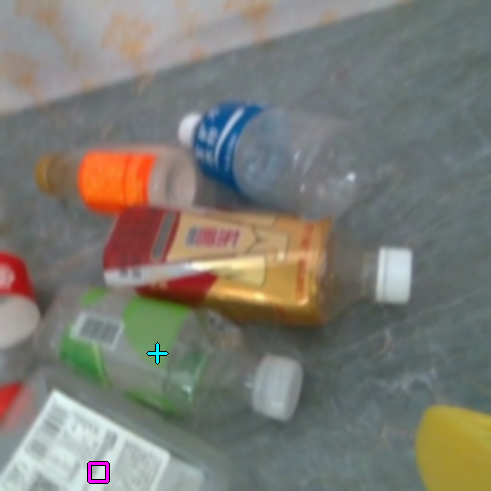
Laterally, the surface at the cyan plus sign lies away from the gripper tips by 0.015 m to the left.
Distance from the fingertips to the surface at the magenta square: 0.166 m.
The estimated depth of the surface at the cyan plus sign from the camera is 0.253 m.
